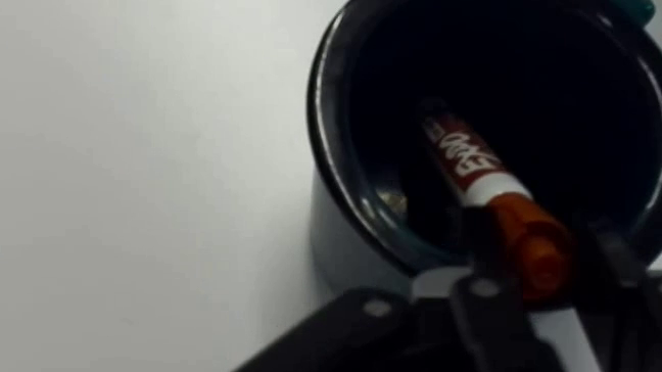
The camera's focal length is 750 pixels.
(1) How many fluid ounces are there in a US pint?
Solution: There are 16 US fluid ounces in a US pint.
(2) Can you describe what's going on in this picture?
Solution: A robot gripper is at a marker that is in or over a dark, round mug-like container on a pale surface.
(3) Report the depth value at the red marker at <493, 186>. Use cm. Format: JSON
Solution: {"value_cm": 18.7}
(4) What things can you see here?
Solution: I can see an Expo marker, a dark mug-like container, a black gripper and a pale surface.
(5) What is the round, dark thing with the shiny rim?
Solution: It looks like a mug or cup with a dark inside.
